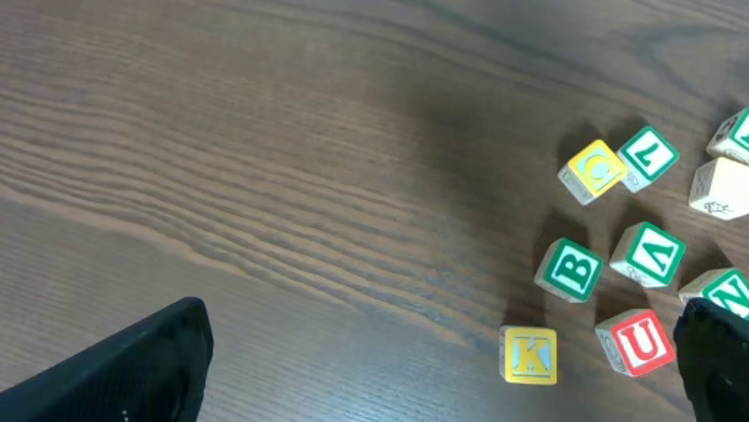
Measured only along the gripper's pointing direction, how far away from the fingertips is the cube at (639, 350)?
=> 13.0cm
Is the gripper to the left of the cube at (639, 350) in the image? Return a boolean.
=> true
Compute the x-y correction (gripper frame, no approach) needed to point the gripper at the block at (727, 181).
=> right by 18.7cm, down by 7.7cm
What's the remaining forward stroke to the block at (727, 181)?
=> 20.0cm
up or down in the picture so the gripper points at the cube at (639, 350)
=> down
